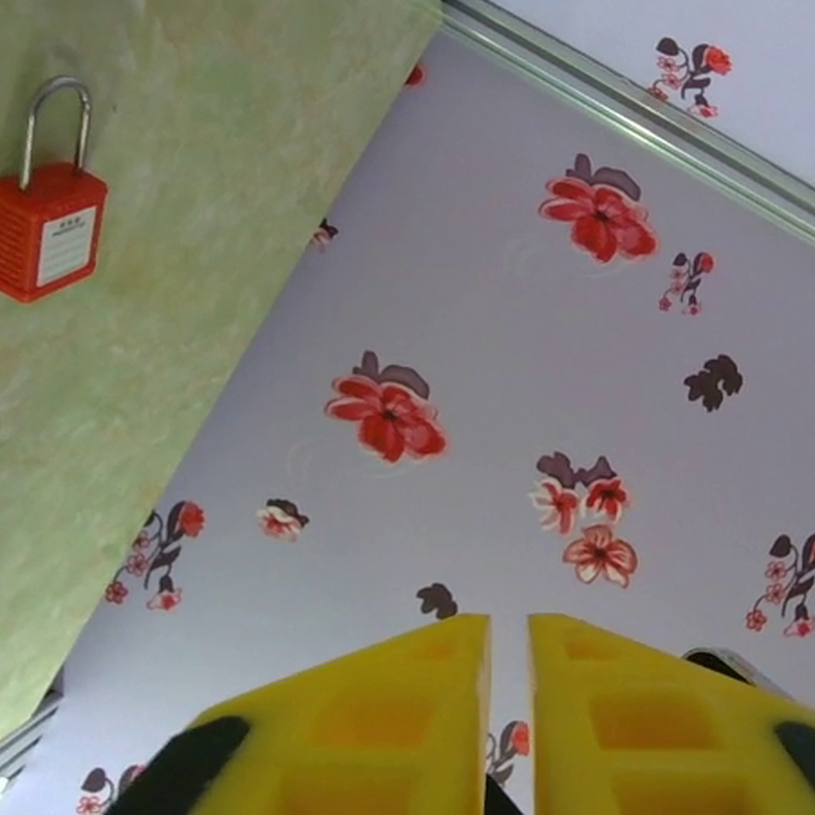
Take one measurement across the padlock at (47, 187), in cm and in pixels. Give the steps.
Physical size: about 8.3 cm
Endpoints: (42, 294), (53, 78)
Size in pixels = sqrt((53 - 42)^2 + (294 - 78)^2) = 216 px
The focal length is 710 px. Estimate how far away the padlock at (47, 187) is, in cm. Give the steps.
Distance = focal length * physical size / size in pixels = 710 * 8.3 / 216 = 27.3 cm
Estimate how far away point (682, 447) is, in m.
0.684
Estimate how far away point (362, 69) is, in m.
0.529
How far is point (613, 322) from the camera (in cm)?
68.2
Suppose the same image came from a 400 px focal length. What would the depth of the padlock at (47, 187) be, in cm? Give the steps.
Distance = focal length * physical size / size in pixels = 400 * 8.3 / 216 = 15.4 cm
